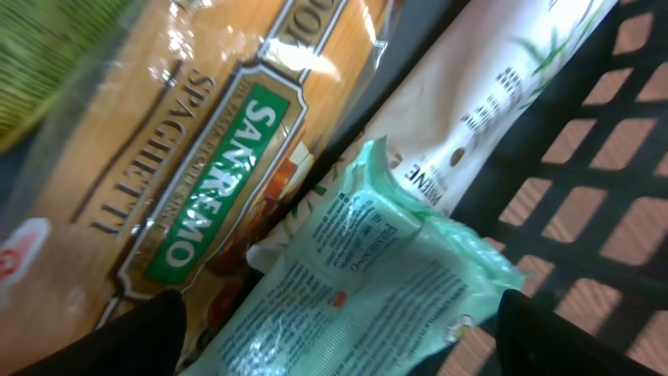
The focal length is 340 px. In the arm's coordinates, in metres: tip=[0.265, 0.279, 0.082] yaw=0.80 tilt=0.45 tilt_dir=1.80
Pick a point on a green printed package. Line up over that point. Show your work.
Green printed package: pixel (386, 278)
Where the gripper would land: (321, 291)
Error right in the picture ≈ 0.021 m
Error up in the picture ≈ 0.003 m
Picture right, in the arm's axes = (cos(yaw), sin(yaw)) = (cos(0.80), sin(0.80)) = (0.697, 0.717)
Picture up, in the arm's axes = (-sin(yaw), cos(yaw)) = (-0.717, 0.697)
Move = error right × picture right + error up × picture up = 0.021 × (0.697, 0.717) + 0.003 × (-0.717, 0.697) = (0.012, 0.017) m
Goal = tip + move = (0.265, 0.279) + (0.012, 0.017) = (0.277, 0.296) m
Distance to move = √(0.012² + 0.017²) = 0.021 m
Lined up before moving (within 0.02 m)? 0.021 ≥ 0.02, so no
